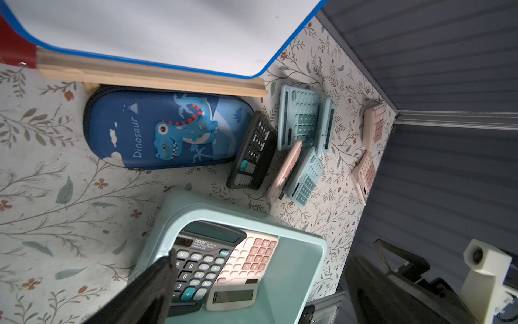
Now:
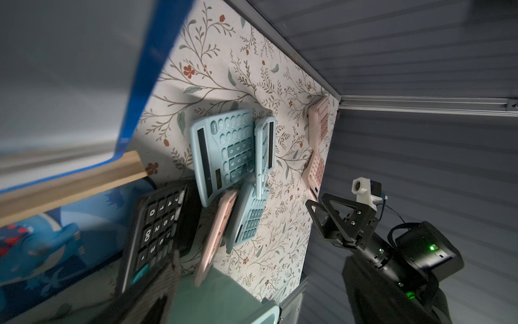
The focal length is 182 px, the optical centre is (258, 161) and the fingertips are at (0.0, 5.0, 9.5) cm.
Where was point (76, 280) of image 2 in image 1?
[206, 162]
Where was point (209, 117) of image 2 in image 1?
[292, 87]
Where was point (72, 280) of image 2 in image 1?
[205, 160]
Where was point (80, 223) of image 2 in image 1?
[219, 123]
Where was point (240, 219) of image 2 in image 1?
[298, 178]
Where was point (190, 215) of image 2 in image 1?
[268, 152]
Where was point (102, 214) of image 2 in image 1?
[229, 123]
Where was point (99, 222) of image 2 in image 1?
[226, 127]
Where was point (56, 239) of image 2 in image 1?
[209, 125]
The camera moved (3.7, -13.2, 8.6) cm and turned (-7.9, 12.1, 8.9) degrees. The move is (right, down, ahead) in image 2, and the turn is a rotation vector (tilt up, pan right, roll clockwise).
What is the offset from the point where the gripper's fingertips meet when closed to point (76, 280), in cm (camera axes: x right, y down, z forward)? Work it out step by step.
In image 1: (206, 162)
Lens distortion: small
Without the rotation = (206, 162) rotated by (7.9, -12.1, -8.9) degrees = (160, 148)
Parallax in y = 148 - 280 = -132 px
Pixels from centre = 148 - 161 = -13 px
Depth = (focal length * move down - pixels from centre * move ahead) / parallax = (182 * (-13.2) - (-13) * 8.6) / (-132) = (-2402.4 - (-111.8)) / (-132) = -2290.6 / (-132) = 17.4 cm
Right of the camera: about -17.5 cm
Down from the camera: about 10.7 cm
From the fingertips = (right, down, depth) - fingertips = (-17.5, 10.7, 17.4) - (0.0, 5.0, 9.5) = (-17.5, 5.7, 7.9) cm
Between the fingers? no
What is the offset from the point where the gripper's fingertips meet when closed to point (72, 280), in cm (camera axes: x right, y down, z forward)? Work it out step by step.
In image 1: (205, 160)
Lens distortion: small
Without the rotation = (205, 160) rotated by (7.9, -12.1, -8.9) degrees = (158, 146)
Parallax in y = 146 - 280 = -134 px
Pixels from centre = 146 - 161 = -15 px
Depth = (focal length * move down - pixels from centre * move ahead) / parallax = (182 * (-13.2) - (-15) * 8.6) / (-134) = (-2402.4 - (-129)) / (-134) = -2273.4 / (-134) = 17.0 cm
Right of the camera: about -17.4 cm
Down from the camera: about 10.4 cm
From the fingertips = (right, down, depth) - fingertips = (-17.4, 10.4, 17.0) - (0.0, 5.0, 9.5) = (-17.4, 5.4, 7.5) cm
Between the fingers? no
